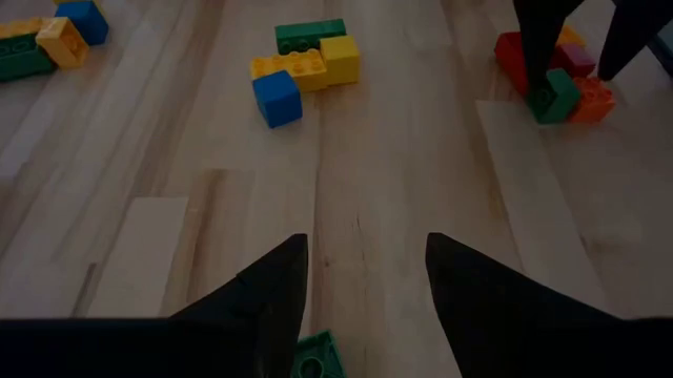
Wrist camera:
Would pushing the small green block at (24,58) away from the blue cube at (277,90) send it rightward in this image?
=> no
Would the blue cube at (277,90) have to shift right in the image to move horizontally toward the small green block at (24,58)?
=> no
If the orange block at (596,101) were moved farther out on its current side of the gripper, which way would it go in the image, left or right?
=> right
Which direction, left or right, would the orange block at (596,101) travel in this view if relocated to the gripper's other side?
=> left
